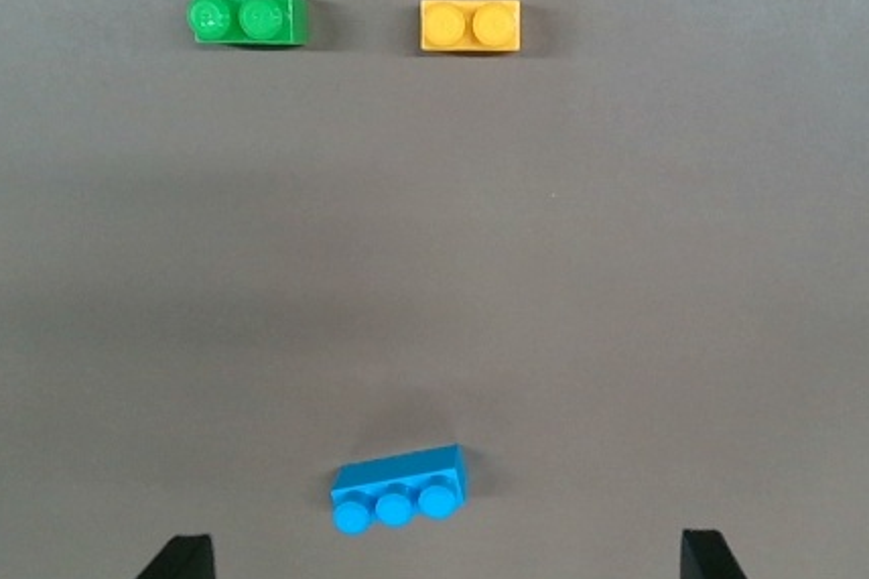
Lining up with the yellow block — what's the left/right and up/down move for the gripper?
A: 0.8 inches to the left, then 6.8 inches down
B: 0.8 inches to the right, then 6.8 inches down
C: 0.8 inches to the right, then 6.8 inches up
D: 0.8 inches to the left, then 6.8 inches up
D
Lining up with the green two-stud brick — what's the left/right and up/down move for the gripper?
A: 6.3 inches to the right, then 6.9 inches up
B: 6.3 inches to the right, then 6.9 inches down
C: 6.3 inches to the left, then 6.9 inches down
D: 6.3 inches to the left, then 6.9 inches up
D
Tell me how much farther the gripper must advance to line up with the yellow block.
A: 20.9 inches
B: 32.6 inches
C: 13.4 inches
D: 8.6 inches
C
Is the green two-stud brick beyond where the jaws end up after a 30 inches advance along their pointing direction?
A: Yes
B: No
B
